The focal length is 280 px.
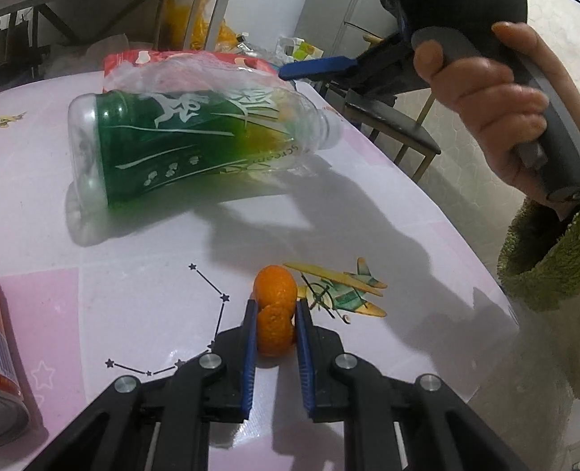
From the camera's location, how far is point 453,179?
1.264 metres

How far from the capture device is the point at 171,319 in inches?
4.40

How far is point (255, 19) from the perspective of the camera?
150.1 cm

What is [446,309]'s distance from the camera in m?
0.180

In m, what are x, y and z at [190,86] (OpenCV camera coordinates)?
(-0.057, -0.089, 0.138)

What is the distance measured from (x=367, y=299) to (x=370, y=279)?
17mm

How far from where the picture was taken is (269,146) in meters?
0.179

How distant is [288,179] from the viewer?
0.745ft

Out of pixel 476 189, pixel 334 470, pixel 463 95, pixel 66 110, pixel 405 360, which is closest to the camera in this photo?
pixel 334 470

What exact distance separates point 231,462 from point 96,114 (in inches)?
6.40

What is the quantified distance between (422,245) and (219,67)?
0.720 feet

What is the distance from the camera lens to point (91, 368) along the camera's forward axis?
8.0cm

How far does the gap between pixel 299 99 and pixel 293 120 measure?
0.91 inches

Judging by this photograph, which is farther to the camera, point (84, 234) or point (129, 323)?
point (84, 234)

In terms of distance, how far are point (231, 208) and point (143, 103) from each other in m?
0.088

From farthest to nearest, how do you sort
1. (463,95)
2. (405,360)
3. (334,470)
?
(405,360), (463,95), (334,470)

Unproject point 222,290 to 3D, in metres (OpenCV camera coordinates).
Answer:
(-0.033, 0.027, 0.132)

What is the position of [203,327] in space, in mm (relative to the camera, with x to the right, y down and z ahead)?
(-39, 41, 115)

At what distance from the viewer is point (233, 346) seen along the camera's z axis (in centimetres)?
8.6

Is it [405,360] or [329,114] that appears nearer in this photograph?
[405,360]

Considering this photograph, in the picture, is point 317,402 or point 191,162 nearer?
point 317,402

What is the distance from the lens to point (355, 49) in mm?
1397

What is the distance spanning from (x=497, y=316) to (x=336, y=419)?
0.229 metres
